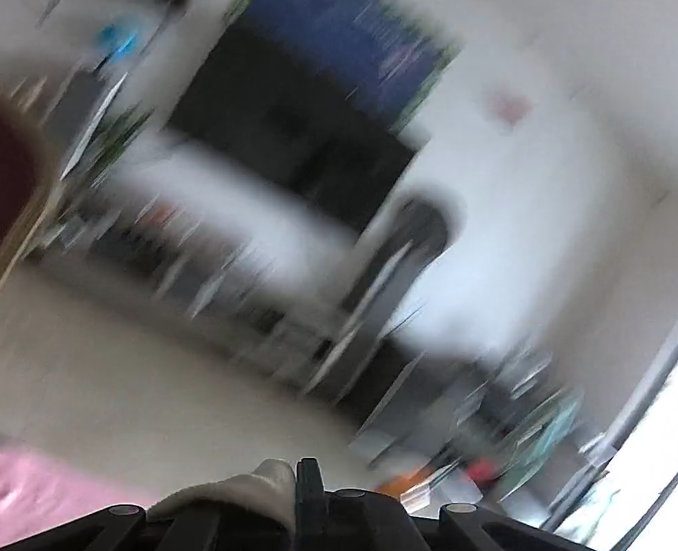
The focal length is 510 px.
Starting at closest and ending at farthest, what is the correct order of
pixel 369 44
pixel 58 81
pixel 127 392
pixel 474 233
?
pixel 127 392, pixel 58 81, pixel 369 44, pixel 474 233

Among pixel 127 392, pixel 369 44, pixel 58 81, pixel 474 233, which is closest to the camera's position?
pixel 127 392

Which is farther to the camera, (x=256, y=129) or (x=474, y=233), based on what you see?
(x=474, y=233)

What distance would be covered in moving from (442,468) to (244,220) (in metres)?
1.677

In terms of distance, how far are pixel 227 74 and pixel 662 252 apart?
3024 millimetres

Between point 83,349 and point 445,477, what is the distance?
6.496 ft

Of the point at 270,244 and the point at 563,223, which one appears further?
the point at 563,223

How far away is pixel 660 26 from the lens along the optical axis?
200.7cm

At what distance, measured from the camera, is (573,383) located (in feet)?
10.464

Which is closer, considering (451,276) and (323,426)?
(323,426)

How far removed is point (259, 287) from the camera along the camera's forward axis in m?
2.708

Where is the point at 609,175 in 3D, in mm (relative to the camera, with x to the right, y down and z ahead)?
(1887, -755, 3182)

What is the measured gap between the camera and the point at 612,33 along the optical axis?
2.325 meters

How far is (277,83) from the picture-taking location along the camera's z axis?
8.105 ft

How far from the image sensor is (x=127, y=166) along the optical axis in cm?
237.3

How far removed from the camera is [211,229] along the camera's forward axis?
98.73 inches

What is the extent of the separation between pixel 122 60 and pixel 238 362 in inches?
67.01

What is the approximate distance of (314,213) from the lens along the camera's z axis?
2.691 m

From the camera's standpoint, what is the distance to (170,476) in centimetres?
145.5

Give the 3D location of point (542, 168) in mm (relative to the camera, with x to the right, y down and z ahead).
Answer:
(1285, -709, 3020)

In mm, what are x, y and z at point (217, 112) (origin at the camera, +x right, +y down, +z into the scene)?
(-586, -829, 2423)

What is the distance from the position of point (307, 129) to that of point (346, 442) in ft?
5.347

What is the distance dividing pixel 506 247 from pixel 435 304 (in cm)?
58.6
